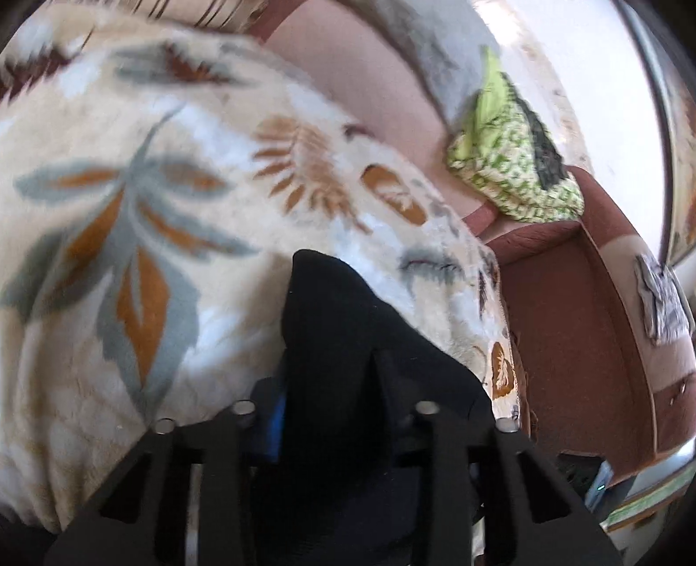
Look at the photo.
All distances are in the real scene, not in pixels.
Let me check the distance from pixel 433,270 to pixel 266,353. Approximately 10.9 in.
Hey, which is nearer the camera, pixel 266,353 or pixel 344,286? Pixel 266,353.
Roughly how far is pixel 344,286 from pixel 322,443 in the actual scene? Approximately 3.5 in.
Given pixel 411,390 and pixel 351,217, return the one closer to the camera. Pixel 411,390.
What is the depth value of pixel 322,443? Approximately 3.6 in.
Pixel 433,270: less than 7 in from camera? No.
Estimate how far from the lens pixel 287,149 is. Approximately 8.8 in.
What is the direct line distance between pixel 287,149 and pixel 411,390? Approximately 8.8 in.
